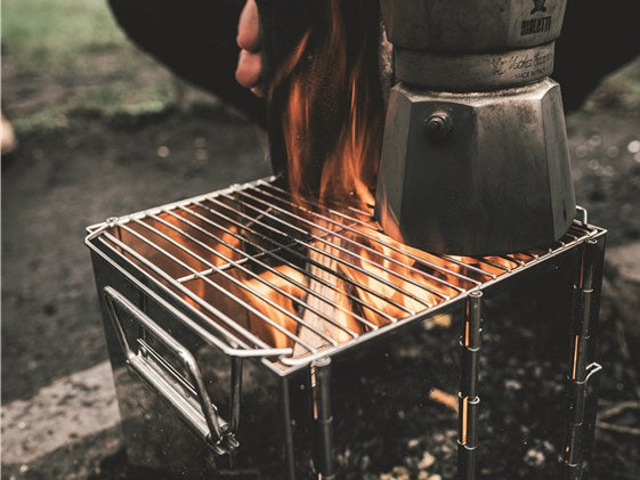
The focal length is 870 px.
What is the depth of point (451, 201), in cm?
41.2
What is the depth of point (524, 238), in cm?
41.6
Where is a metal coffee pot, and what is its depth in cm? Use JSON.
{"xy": [474, 38], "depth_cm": 38.7}
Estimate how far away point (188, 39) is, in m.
0.788
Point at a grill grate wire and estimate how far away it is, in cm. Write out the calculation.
Position in the image: (298, 269)
Endpoints: (92, 246), (599, 233)
Apparent size = √((599 - 92)² + (246 - 233)²) = 507 px
Actual size ≈ 25.5 cm
Depth = focal length · actual size / apparent size = 870 · 25.5 / 507 = 43.8 cm
